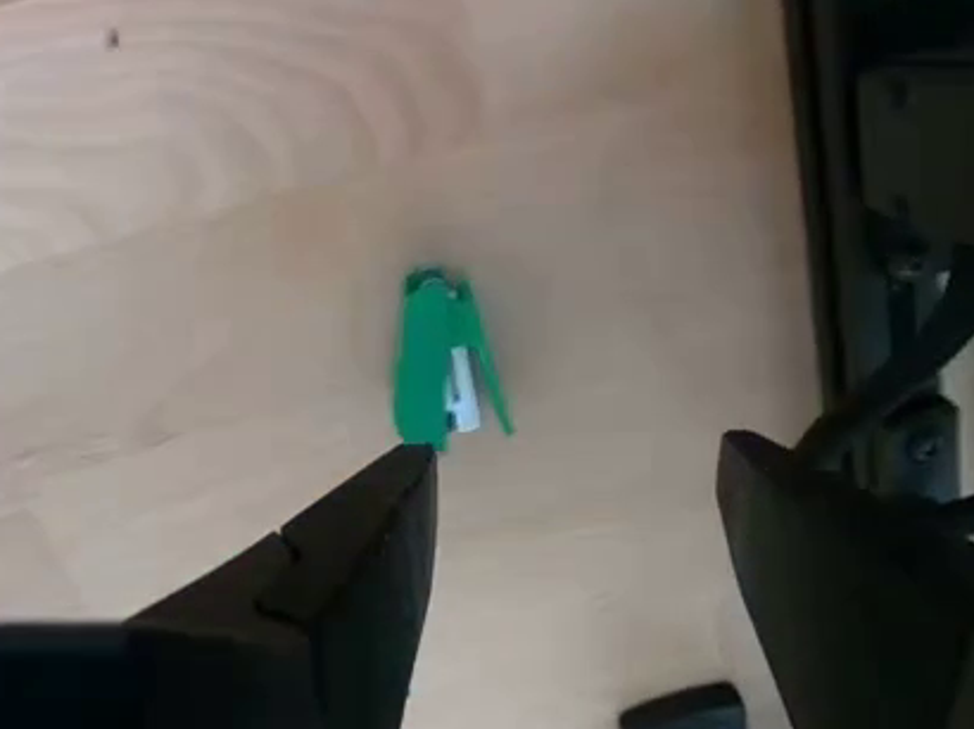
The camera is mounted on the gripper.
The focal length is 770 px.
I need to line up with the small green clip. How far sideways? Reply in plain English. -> The sideways correction needed to align the end effector with the small green clip is 2.2 cm to the left.
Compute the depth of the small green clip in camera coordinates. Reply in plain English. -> In camera coordinates, the small green clip has a depth of 16.1 cm.
